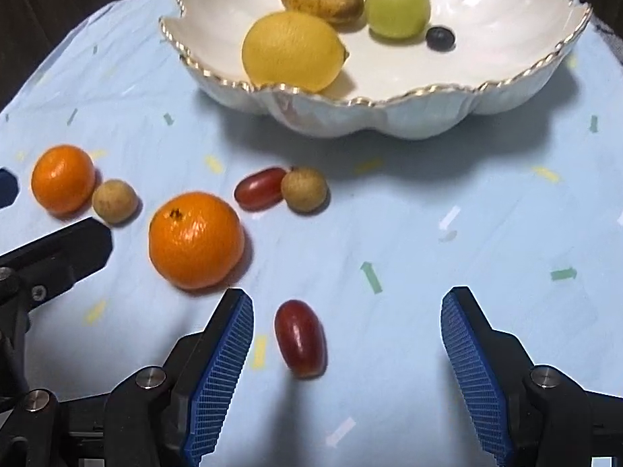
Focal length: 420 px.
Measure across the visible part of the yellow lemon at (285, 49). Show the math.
Physical size: about 6.1 cm
Opposite edges: (242, 45), (347, 55)
Size in the image = sqrt((347 - 242)^2 + (55 - 45)^2) = 105 px
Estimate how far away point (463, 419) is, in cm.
14.0
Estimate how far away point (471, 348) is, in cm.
9.0
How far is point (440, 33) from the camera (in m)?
0.270
